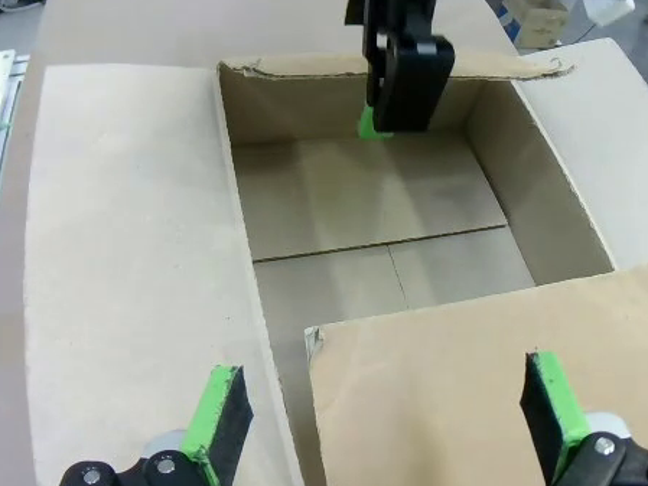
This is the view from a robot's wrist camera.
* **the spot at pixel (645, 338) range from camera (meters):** 0.275
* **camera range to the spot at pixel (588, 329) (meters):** 0.269
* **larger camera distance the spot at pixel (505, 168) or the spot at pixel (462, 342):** spot at pixel (505, 168)
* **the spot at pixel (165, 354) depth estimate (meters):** 0.257
